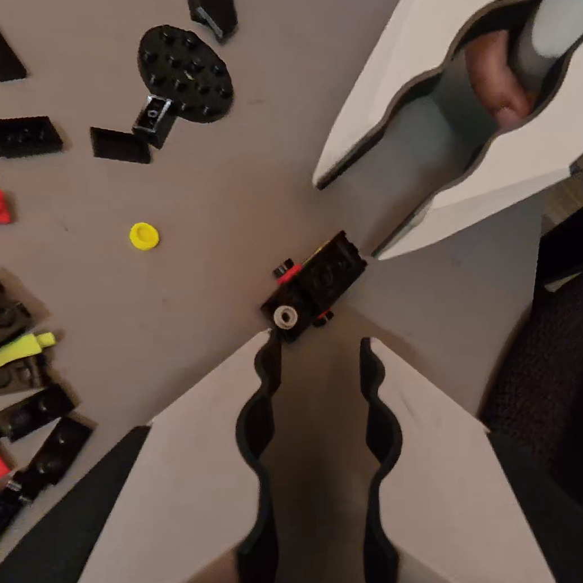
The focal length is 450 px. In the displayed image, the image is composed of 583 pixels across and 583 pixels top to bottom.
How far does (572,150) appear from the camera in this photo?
5.66 inches

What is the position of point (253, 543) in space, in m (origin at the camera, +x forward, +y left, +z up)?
(0.065, 0.006, -0.040)

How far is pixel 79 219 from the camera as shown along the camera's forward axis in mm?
142

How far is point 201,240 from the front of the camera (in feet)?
0.521

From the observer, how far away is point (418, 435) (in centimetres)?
8.7

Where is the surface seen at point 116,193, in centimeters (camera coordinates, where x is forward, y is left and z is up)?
(15.1, 5.1, 2.7)

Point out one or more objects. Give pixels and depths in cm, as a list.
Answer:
- small black brick assembly (314,288): 16.0 cm

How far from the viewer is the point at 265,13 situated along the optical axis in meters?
0.212

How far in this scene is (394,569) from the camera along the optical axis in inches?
2.46

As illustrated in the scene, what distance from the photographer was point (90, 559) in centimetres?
6.4

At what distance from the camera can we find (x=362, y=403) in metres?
0.168
